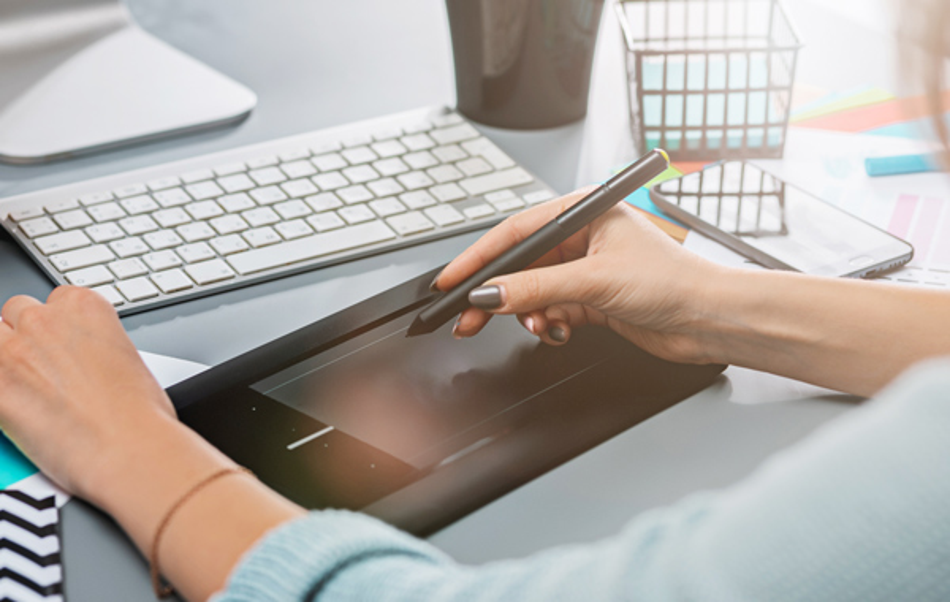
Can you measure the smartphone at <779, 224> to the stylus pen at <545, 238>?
14.5 cm
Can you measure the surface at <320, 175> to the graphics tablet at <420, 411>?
21.2 cm
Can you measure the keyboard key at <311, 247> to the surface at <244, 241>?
3.4 cm
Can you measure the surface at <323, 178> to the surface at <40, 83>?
20.1 cm
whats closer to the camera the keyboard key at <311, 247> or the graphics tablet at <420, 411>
The graphics tablet
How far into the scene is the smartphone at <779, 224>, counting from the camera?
71.7 cm
